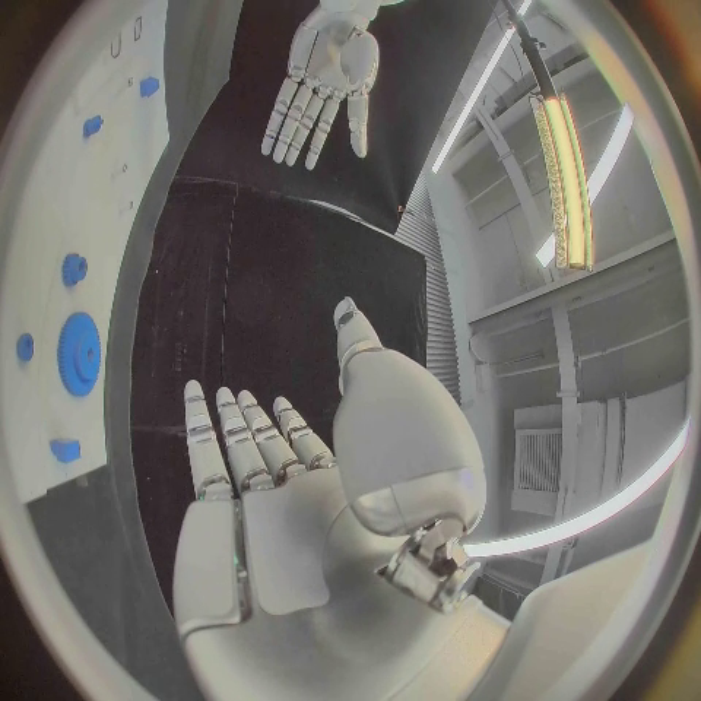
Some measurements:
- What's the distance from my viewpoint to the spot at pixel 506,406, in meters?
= 1.73
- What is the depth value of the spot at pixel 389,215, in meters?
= 1.10
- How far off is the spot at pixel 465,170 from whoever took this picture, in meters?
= 2.07
